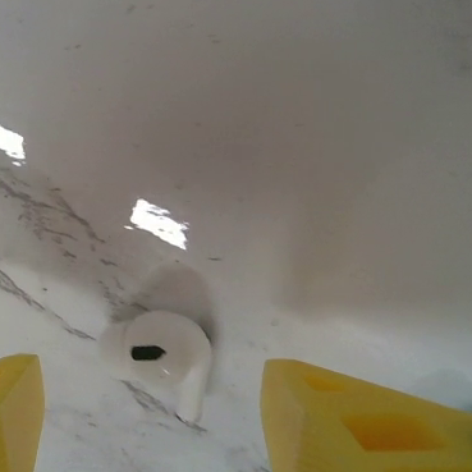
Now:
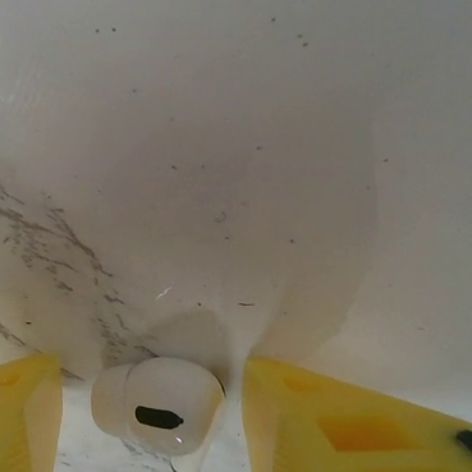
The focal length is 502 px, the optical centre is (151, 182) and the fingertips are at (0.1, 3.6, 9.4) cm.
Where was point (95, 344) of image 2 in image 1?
[98, 304]
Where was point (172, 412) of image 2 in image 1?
[164, 359]
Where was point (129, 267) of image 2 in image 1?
[119, 235]
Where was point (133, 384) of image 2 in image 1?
[130, 337]
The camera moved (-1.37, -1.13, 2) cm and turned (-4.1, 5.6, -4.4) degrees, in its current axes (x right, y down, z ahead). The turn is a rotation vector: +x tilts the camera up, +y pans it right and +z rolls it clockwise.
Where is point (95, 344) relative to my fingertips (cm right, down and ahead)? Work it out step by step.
In image 1: (98, 304)
Lens distortion: small
Corrected for the turn = (98, 304) rotated by (4.1, -5.6, 4.4) degrees = (41, 262)
Disparity in y = 262 - 344 = -82 px
Pixels from centre = 262 - 182 = 80 px
Depth = (focal length · move down - pixels from centre · move ahead) / disparity = (502 · (-1.13) - 80 · 2) / (-82) = (-567.26 - 160) / (-82) = -727.26 / (-82) = 8.9 cm
Right of the camera = (x - centre x) · depth / focal length = (95 - 151) · 8.9 / 502 = -1.0 cm
Down from the camera = (y - centre y) · depth / focal length = (344 - 182) · 8.9 / 502 = 2.9 cm
From the fingertips = (right, down, depth) - fingertips = (-1.0, 2.9, 8.9) - (0.1, 3.6, 9.4) = (-1.1, -0.7, -0.5) cm
Between the fingers? yes
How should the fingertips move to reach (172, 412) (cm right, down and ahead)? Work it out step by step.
In image 1: (164, 359)
Lens distortion: small
Corrected for the turn = (164, 359) rotated by (4.1, -5.6, 4.4) degrees = (103, 319)
Disparity in y = 319 - 412 = -93 px
Pixels from centre = 319 - 182 = 137 px
Depth = (focal length · move down - pixels from centre · move ahead) / disparity = (502 · (-1.13) - 137 · 2) / (-93) = (-567.26 - 274) / (-93) = -841.26 / (-93) = 9.0 cm
Right of the camera = (x - centre x) · depth / focal length = (172 - 151) · 9.0 / 502 = 0.4 cm
Down from the camera = (y - centre y) · depth / focal length = (412 - 182) · 9.0 / 502 = 4.1 cm
From the fingertips = (right, down, depth) - fingertips = (0.4, 4.1, 9.0) - (0.1, 3.6, 9.4) = (0.3, 0.5, -0.4) cm
Between the fingers? yes
